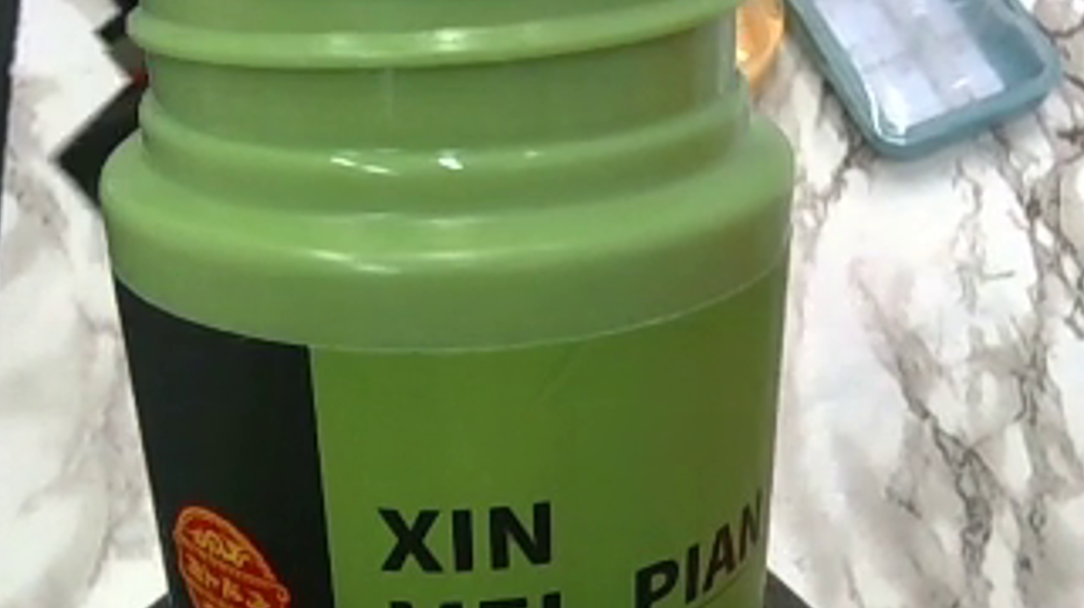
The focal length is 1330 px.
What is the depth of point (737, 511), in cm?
9.5
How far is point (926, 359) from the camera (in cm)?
40.9
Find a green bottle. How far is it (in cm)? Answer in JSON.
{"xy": [437, 450], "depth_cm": 8.0}
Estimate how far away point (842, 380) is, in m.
0.409
